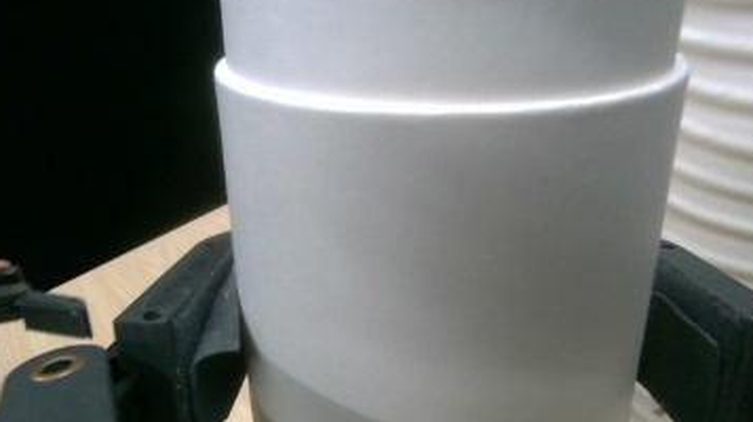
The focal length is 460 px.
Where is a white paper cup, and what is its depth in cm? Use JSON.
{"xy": [448, 180], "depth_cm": 4.4}
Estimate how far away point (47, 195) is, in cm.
69.9
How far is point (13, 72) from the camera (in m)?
0.632
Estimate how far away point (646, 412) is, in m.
0.220
